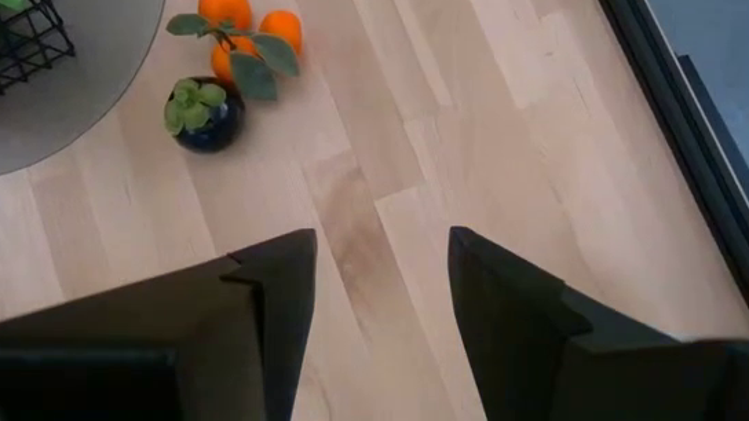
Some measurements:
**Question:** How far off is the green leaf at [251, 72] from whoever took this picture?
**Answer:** About 35.7 centimeters.

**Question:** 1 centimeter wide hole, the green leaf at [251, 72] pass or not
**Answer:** No.

